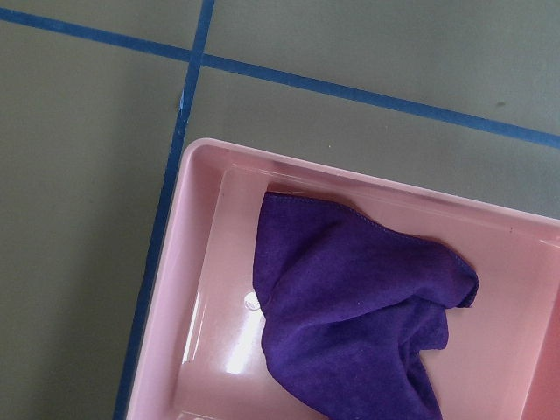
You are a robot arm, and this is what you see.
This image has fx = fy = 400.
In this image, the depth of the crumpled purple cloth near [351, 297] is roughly 30.8 cm.
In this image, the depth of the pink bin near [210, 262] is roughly 35.3 cm.
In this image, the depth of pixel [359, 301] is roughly 30.5 cm.
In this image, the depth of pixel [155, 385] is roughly 29.2 cm.
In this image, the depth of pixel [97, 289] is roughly 36.1 cm.
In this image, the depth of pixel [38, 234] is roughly 35.8 cm.
